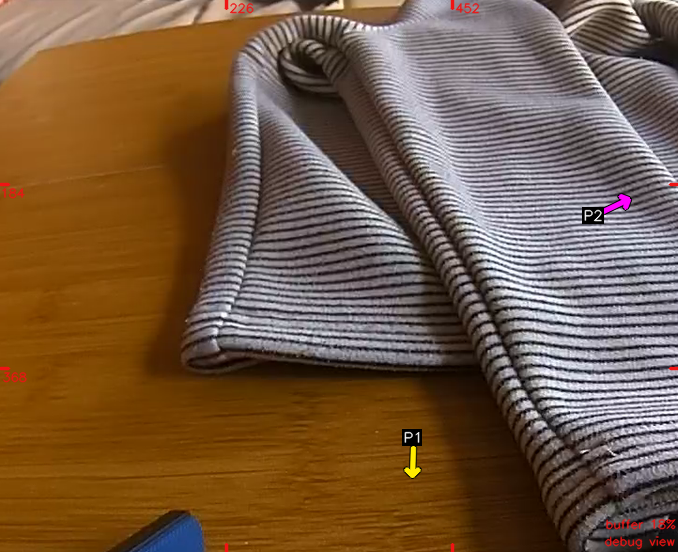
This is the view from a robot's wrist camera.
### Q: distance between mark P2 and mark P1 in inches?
My estimate is 5.4 in.

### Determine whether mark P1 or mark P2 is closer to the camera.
Looks like mark P1.

